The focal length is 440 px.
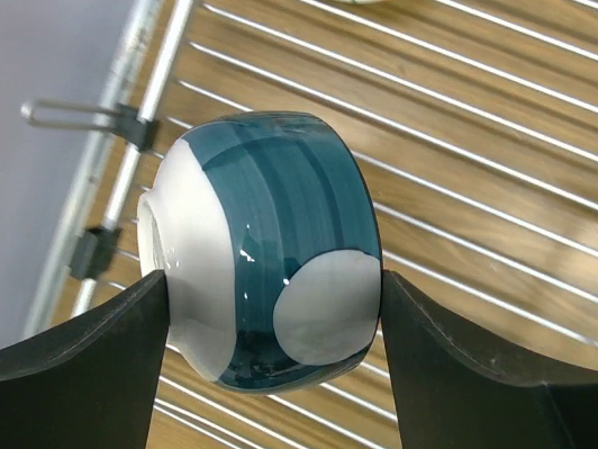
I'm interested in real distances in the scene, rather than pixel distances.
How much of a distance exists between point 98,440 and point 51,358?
2.6 cm

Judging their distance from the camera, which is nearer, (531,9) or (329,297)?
(329,297)

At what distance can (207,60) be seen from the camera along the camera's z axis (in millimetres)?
311

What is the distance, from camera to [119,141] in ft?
1.092

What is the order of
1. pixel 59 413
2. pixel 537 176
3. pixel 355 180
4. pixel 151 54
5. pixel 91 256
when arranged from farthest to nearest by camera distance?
pixel 151 54 → pixel 537 176 → pixel 91 256 → pixel 355 180 → pixel 59 413

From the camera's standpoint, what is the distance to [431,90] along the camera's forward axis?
0.288m

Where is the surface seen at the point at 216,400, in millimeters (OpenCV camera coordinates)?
(-65, 137, 343)

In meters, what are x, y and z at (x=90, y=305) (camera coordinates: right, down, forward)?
(-0.135, 0.052, 0.282)

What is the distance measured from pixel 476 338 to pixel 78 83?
0.346 metres

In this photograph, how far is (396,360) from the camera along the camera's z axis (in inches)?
4.91

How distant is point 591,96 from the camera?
0.272 metres

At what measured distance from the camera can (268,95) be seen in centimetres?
30.7

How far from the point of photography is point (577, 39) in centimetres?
27.0

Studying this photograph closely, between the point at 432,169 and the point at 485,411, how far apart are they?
244mm

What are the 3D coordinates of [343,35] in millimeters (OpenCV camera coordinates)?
(30, -126, 293)

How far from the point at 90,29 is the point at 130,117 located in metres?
0.117

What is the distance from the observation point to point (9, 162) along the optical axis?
0.307 meters

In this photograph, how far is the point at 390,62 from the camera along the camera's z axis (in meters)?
0.290

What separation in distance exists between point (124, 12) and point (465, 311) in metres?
0.339

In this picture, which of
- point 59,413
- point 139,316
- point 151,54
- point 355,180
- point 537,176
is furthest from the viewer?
point 151,54

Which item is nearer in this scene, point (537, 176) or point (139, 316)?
point (139, 316)

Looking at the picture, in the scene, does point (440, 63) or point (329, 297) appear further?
point (440, 63)

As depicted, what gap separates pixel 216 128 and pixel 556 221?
242mm
